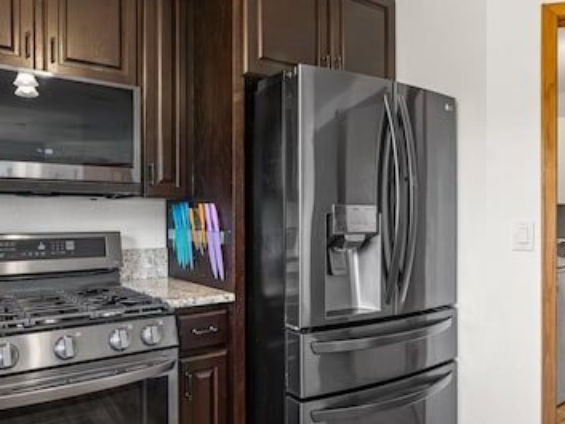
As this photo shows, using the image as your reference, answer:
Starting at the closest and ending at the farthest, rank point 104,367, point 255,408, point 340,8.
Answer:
1. point 104,367
2. point 255,408
3. point 340,8

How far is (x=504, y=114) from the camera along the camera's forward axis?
2233 millimetres

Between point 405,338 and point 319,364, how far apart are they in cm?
45

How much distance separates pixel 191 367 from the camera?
181cm

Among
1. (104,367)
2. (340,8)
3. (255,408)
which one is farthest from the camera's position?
(340,8)

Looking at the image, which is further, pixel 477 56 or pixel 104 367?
pixel 477 56

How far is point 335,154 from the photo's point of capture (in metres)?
1.86

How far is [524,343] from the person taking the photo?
2234mm

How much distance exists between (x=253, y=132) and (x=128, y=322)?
2.99ft

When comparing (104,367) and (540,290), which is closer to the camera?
(104,367)

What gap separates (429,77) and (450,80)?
12 cm

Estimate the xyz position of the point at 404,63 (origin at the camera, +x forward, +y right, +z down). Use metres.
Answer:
(2.59, 0.62, -0.77)

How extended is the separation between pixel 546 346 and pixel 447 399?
470 millimetres

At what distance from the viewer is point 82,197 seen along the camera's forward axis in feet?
7.01

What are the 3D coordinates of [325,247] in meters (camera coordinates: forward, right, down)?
(1.84, 0.15, 0.13)

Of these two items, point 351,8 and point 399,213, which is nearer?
point 399,213

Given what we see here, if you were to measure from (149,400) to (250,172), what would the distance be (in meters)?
0.97

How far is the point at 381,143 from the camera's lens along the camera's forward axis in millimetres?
1987

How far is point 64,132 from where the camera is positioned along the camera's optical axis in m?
1.80

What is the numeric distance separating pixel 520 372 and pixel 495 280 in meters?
0.40

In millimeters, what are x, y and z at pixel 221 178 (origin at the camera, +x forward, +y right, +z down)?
(1997, -263, -142)

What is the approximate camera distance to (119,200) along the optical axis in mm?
2265

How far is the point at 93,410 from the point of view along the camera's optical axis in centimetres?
151
